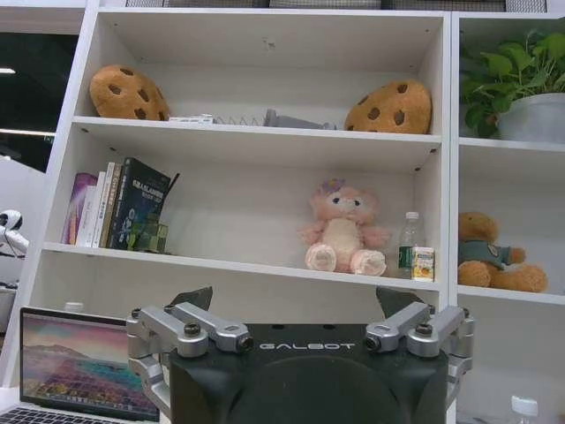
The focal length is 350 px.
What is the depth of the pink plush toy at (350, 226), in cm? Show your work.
Real size ~ 18.5 cm
Edges: (314, 223), (384, 230)
Size in pixels = sqrt((384 - 314)**2 + (230 - 223)**2) = 70 px
Depth = focal length * real size / size in pixels = 350 * 18.5 / 70 = 92.5 cm
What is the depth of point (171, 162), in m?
1.133
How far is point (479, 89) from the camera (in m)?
0.884
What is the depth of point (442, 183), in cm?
79.9
